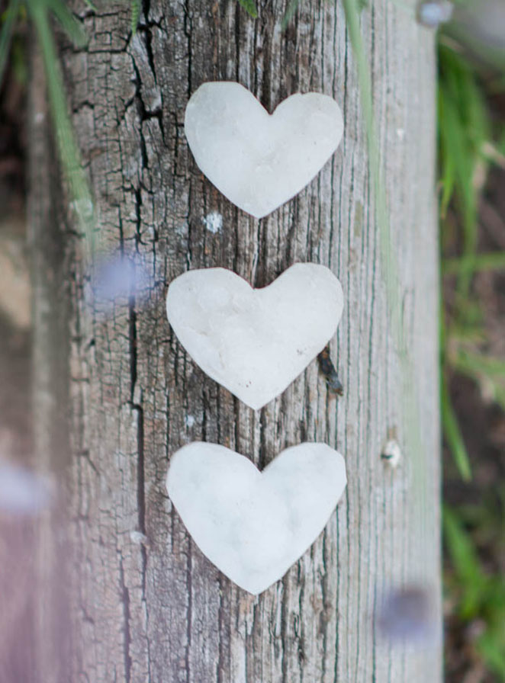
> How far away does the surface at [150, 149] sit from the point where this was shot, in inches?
7.3 inches or so.
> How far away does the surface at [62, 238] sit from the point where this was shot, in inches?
8.2 inches or so.
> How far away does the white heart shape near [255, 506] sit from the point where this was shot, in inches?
7.1 inches or so.
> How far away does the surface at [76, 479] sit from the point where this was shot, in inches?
8.1 inches or so.
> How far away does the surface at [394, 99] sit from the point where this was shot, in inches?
7.9 inches or so.
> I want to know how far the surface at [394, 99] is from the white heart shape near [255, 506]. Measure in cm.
Around 11.5 centimeters, point to point.
